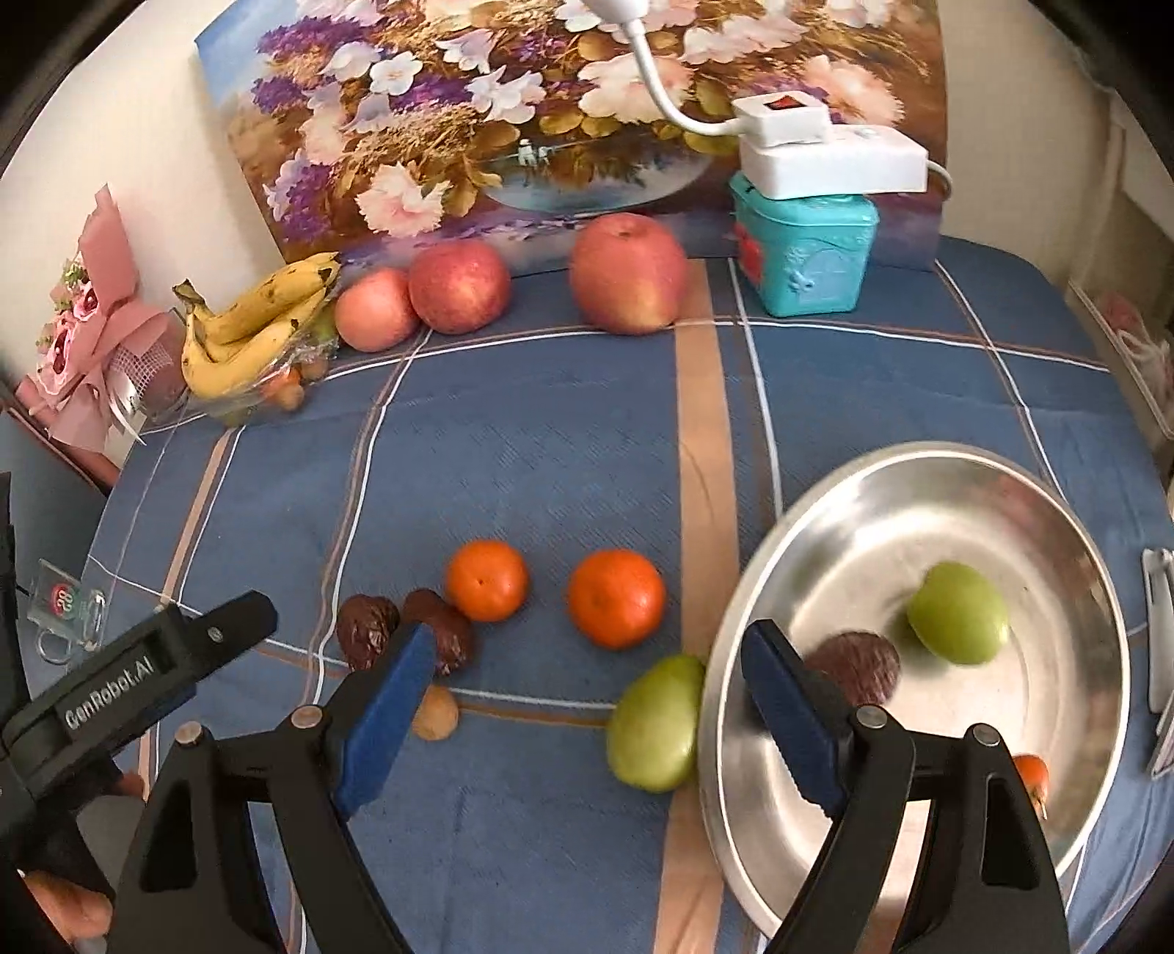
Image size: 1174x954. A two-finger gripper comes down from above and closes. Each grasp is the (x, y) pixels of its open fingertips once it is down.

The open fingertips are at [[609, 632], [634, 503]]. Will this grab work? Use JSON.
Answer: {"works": false, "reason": "finger_hits_object"}

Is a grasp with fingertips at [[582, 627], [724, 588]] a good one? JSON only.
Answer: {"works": false, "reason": "blocked"}

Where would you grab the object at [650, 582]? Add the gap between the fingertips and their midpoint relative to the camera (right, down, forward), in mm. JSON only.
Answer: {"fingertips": [[556, 640], [681, 569]], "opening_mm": 60, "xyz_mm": [14, 43, 184]}

